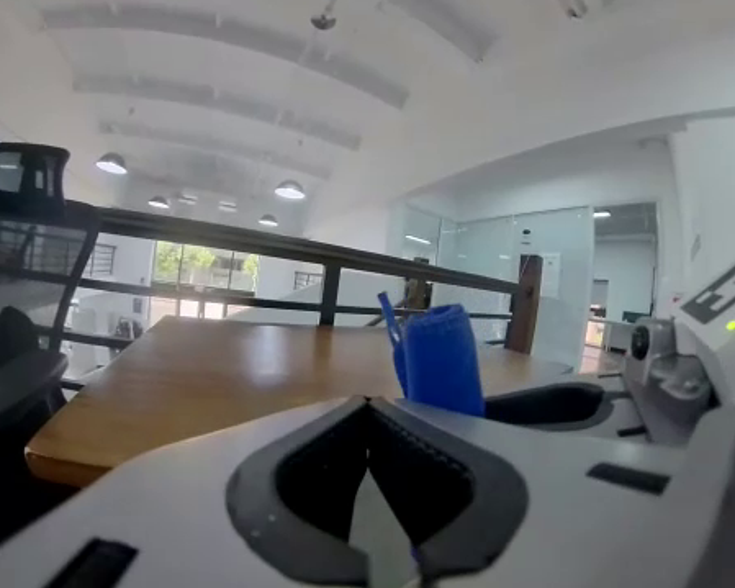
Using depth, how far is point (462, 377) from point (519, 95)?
274 cm

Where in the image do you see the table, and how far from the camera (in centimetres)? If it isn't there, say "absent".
(225, 375), 33 cm

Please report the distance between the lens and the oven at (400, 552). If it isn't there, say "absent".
absent

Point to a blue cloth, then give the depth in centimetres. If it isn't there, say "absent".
(442, 356), 12 cm

